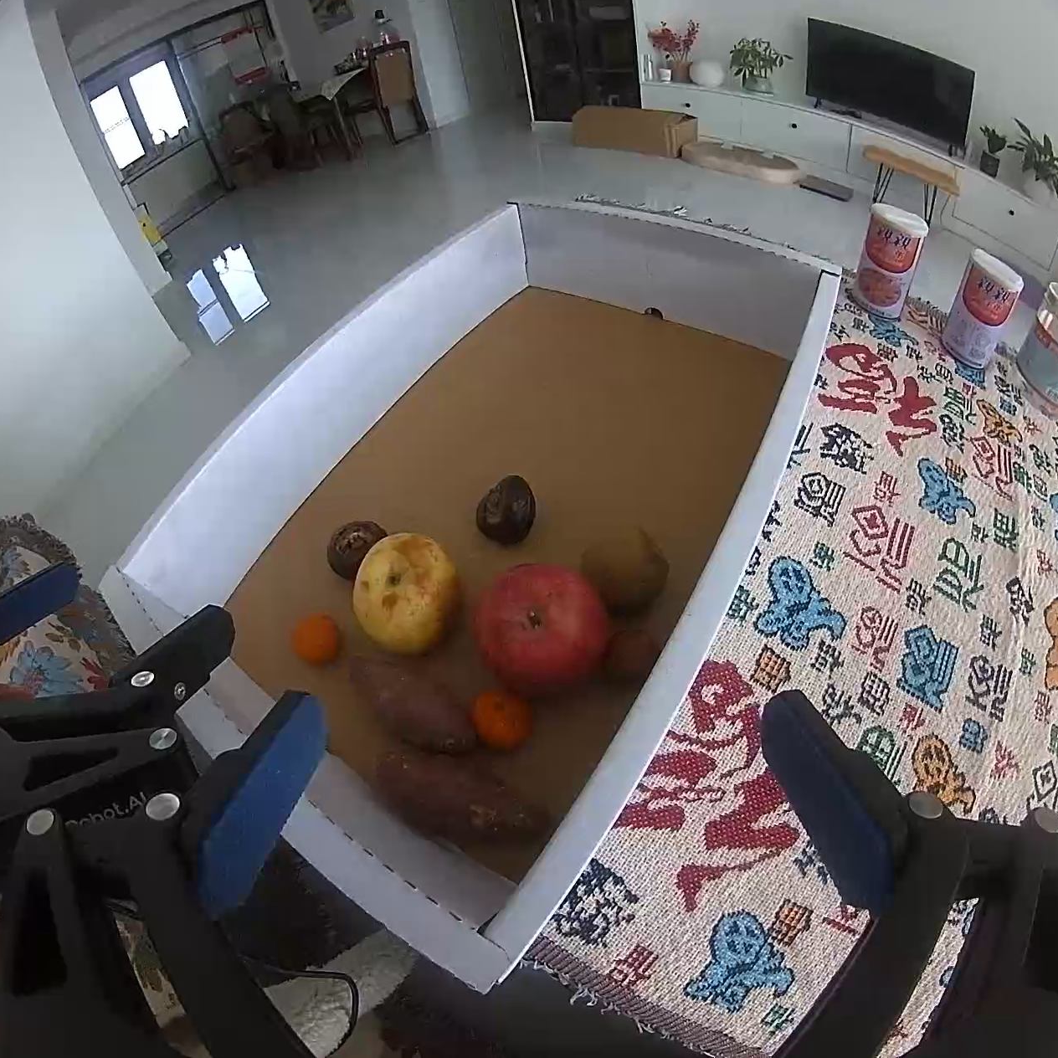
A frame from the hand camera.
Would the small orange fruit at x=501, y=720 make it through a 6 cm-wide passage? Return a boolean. True
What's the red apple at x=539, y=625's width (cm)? About 6.3 cm
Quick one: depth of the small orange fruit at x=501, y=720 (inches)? About 9.8 in
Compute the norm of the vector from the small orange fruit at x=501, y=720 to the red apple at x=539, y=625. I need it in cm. About 5.5 cm
